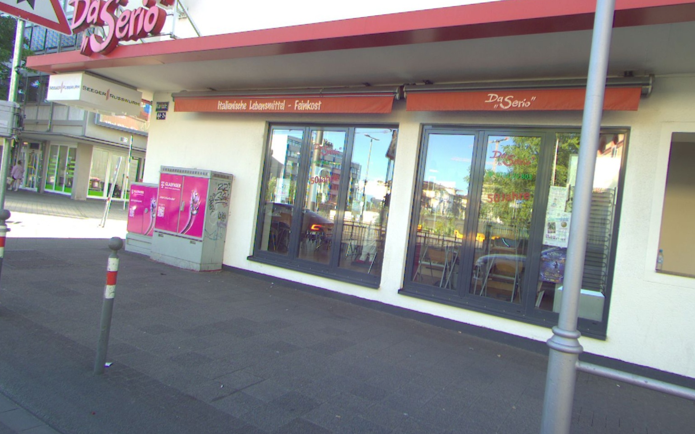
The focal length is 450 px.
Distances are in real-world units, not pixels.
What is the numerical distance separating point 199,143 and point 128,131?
20601 millimetres

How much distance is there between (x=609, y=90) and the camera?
193 cm

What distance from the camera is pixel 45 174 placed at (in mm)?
27393

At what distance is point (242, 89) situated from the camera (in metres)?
8.35

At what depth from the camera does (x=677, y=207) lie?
6.27 meters

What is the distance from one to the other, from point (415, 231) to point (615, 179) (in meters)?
2.63

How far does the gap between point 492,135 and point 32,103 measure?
32100mm

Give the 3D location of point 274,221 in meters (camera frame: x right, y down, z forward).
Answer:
(-1.48, 0.08, 9.31)

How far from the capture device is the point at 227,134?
8.55 m

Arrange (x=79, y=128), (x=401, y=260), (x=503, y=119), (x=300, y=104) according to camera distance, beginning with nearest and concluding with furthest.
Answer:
(x=503, y=119) < (x=401, y=260) < (x=300, y=104) < (x=79, y=128)

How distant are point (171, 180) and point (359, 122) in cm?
384

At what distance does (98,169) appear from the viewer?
98.1 feet

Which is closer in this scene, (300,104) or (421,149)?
(421,149)

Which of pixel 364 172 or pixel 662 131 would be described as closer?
pixel 662 131

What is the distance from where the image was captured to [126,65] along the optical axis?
7.91 m

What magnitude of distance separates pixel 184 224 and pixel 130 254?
70.8 inches

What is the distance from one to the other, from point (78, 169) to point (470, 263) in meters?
25.5

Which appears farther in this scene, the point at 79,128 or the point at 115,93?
the point at 79,128

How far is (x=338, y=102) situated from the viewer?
672 centimetres

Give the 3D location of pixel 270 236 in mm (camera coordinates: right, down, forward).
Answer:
(-1406, 348, 8401)

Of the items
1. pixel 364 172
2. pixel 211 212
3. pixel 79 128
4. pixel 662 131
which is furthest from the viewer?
pixel 79 128

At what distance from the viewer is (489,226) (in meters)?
6.36

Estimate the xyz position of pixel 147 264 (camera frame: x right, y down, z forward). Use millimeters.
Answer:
(-3602, 819, 8380)
